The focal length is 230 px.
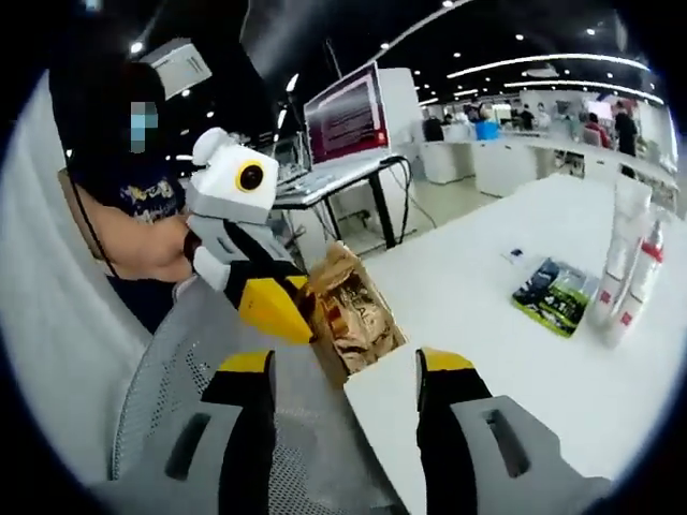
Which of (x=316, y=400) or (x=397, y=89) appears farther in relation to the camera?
(x=397, y=89)

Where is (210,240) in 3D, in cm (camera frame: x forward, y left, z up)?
(14.5, 9.8, 0.9)

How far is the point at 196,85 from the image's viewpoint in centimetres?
206.0

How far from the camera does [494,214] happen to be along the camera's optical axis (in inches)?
19.66

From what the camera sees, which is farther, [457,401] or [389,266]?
[389,266]

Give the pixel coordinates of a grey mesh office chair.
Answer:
(161, 418)

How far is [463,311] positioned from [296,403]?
9.72 inches

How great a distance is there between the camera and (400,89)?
368.8 cm

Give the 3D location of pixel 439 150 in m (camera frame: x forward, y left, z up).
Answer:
(3.188, -1.520, 1.666)

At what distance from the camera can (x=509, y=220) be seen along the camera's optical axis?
17.48 inches

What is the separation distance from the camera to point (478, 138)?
236.9cm

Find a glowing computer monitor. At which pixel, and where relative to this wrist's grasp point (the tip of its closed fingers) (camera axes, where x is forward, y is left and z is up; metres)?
(347, 113), offset (0.383, 0.007, 0.420)

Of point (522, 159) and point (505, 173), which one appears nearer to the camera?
point (522, 159)

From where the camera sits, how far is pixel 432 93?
4096mm

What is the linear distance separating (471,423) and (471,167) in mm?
4328

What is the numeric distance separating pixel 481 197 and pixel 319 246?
225.3 centimetres

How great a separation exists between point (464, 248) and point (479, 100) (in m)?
6.053

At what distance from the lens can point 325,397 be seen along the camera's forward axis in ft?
0.746

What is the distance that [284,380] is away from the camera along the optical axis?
26.0 centimetres
